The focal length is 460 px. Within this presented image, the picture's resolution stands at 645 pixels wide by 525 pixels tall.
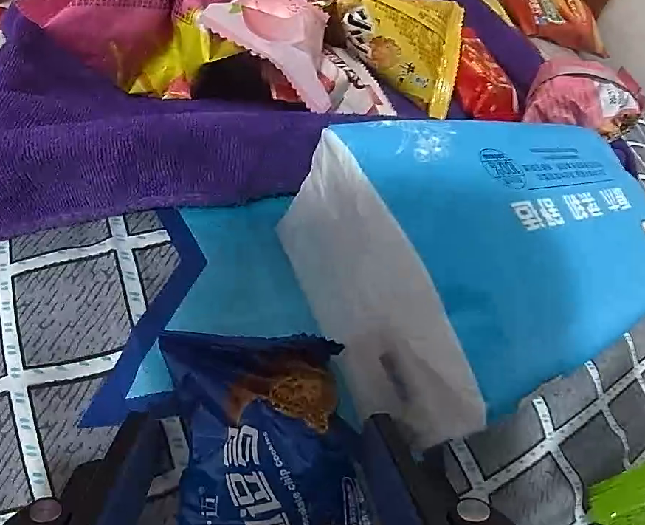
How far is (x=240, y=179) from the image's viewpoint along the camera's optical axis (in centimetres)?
15.0

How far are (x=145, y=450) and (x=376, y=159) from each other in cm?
9.2

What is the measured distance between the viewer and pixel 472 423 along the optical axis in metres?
0.092

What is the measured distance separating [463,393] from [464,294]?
2.2cm

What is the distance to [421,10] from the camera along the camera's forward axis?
0.209m

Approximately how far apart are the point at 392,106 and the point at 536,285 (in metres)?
0.143

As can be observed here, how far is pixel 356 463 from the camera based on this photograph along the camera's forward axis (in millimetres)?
112

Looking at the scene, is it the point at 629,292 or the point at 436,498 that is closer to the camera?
the point at 436,498

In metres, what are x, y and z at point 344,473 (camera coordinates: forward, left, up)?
(0.108, -0.007, -0.054)

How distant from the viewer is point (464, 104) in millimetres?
244

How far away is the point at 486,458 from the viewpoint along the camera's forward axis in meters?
0.138

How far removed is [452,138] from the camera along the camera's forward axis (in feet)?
0.415

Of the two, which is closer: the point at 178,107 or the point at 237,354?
the point at 237,354

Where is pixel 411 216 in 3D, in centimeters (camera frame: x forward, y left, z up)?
(10.5, -2.1, 1.1)

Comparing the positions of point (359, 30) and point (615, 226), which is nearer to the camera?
point (615, 226)

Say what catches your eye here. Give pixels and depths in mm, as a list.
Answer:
- blue tissue pack (490,267): 105 mm
- purple towel (91,156): 122 mm

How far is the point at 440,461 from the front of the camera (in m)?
0.133

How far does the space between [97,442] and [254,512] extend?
0.156 ft
